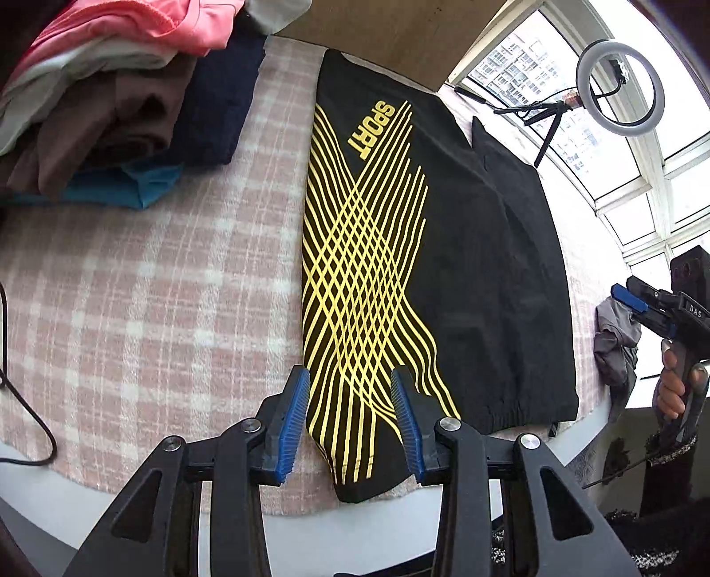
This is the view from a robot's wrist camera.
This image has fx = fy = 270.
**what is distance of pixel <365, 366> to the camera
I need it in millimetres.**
184 millimetres

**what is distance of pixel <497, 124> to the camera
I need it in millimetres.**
446 millimetres

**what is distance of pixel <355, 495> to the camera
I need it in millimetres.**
158 millimetres

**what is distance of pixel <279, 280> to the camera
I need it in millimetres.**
174 millimetres

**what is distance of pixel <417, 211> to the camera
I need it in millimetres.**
242 millimetres

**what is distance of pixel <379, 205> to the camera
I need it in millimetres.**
226 millimetres

